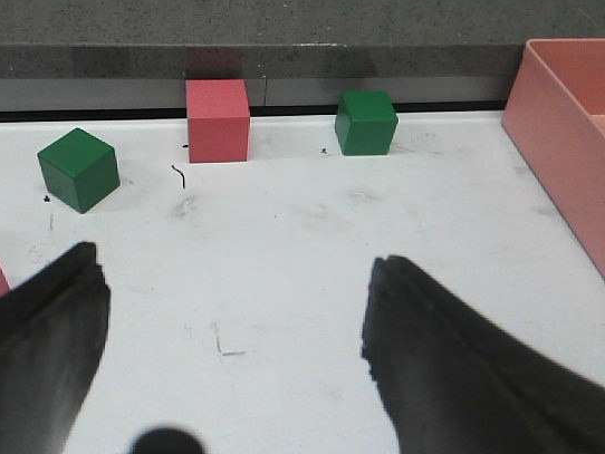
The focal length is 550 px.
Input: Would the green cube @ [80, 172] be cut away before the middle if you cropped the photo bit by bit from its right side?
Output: no
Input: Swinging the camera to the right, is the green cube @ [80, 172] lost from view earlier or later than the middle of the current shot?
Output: earlier
